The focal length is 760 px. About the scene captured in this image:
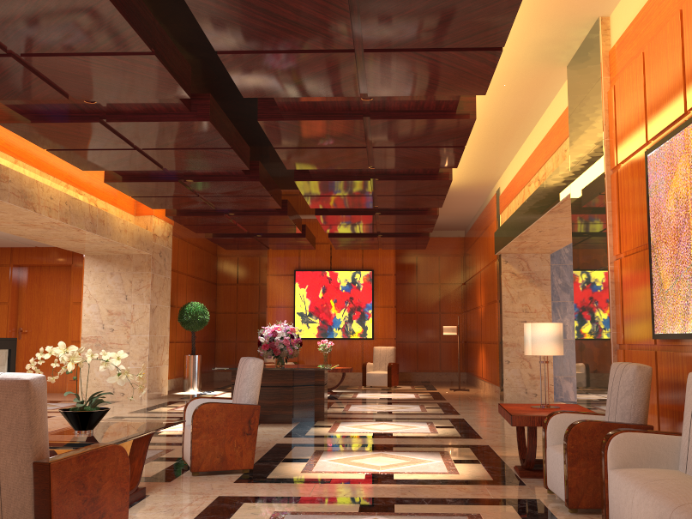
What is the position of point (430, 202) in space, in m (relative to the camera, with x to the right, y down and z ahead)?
(1.33, -0.90, 12.01)

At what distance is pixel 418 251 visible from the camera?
21.2 meters

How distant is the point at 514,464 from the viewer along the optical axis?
22.6 ft

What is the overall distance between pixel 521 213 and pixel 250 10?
726 cm

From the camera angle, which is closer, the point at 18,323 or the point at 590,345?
the point at 590,345

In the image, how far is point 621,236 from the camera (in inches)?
263

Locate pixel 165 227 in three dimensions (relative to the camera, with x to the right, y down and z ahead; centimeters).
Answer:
(-366, -64, 1545)

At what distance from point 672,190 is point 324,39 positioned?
2702 mm

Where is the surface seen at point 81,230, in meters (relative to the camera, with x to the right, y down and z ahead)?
(-3.94, -0.43, 11.39)

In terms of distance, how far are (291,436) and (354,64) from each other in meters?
4.71

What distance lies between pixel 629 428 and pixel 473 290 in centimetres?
1366

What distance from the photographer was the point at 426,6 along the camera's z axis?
4.93m

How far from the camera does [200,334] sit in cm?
1959

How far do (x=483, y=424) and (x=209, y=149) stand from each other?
5079 millimetres

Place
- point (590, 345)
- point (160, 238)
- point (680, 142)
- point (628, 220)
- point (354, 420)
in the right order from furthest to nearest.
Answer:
point (160, 238) → point (354, 420) → point (590, 345) → point (628, 220) → point (680, 142)

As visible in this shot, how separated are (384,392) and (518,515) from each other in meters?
11.6

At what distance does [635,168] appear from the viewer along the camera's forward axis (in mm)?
6268

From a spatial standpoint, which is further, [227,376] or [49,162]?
[227,376]

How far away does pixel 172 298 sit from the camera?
17123 millimetres

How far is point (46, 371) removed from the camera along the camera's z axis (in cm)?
1617

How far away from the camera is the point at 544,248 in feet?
43.8

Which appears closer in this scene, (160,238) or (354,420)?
(354,420)

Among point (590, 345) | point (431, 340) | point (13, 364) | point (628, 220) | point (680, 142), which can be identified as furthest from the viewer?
point (431, 340)
